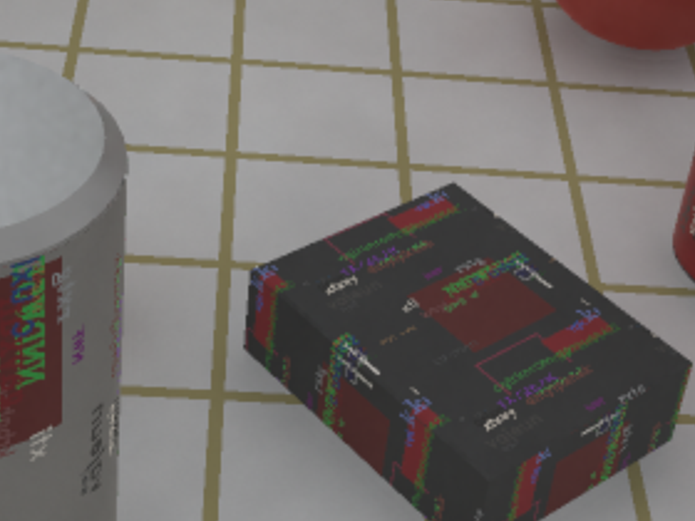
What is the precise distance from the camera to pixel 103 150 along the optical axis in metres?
0.313

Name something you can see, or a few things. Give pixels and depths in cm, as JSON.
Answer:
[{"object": "box", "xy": [465, 363], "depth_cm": 42.0}]

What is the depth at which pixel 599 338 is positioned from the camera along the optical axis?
0.432 m

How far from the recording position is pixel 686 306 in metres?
0.489

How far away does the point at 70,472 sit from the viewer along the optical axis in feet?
1.101
